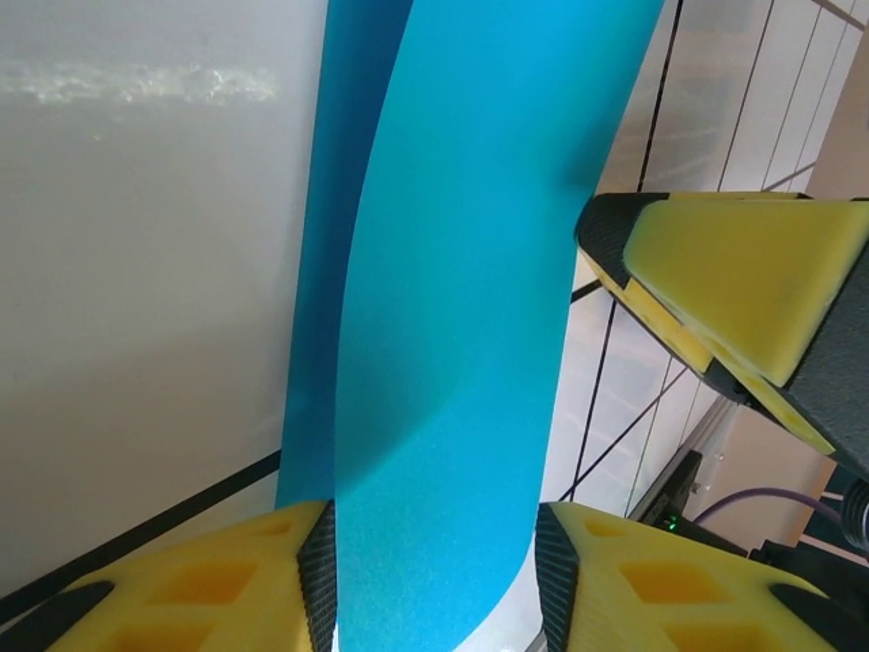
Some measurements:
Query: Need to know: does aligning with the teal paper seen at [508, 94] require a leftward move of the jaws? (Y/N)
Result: N.
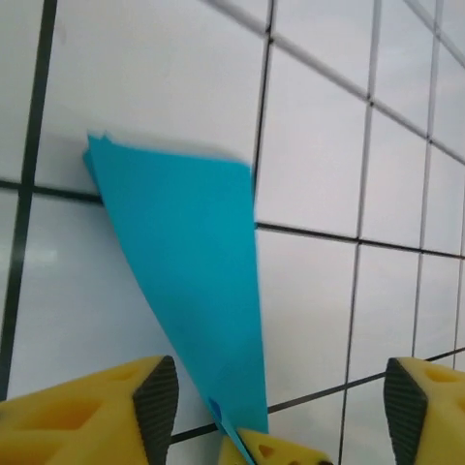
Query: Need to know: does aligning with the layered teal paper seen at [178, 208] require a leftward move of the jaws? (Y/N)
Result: Y.
